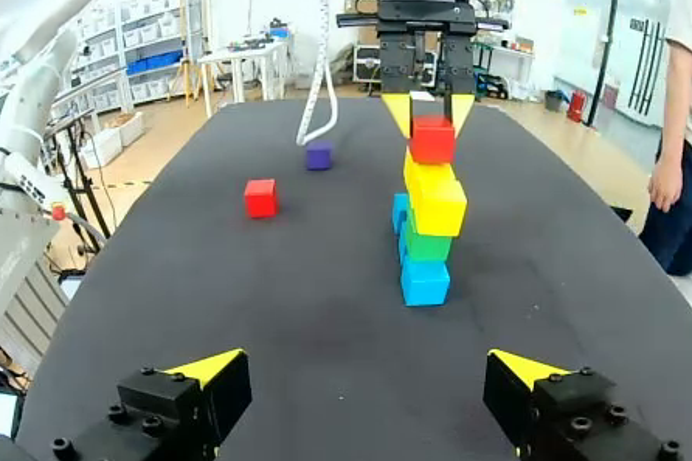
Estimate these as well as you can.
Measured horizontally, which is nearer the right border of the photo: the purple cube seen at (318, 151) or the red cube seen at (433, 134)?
the red cube
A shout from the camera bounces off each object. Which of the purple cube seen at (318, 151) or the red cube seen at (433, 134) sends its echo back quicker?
the red cube
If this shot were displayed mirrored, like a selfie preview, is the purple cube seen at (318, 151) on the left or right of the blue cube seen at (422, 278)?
right
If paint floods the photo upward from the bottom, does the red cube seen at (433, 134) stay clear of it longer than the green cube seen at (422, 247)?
yes
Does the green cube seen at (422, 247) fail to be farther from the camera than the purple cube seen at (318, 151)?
yes
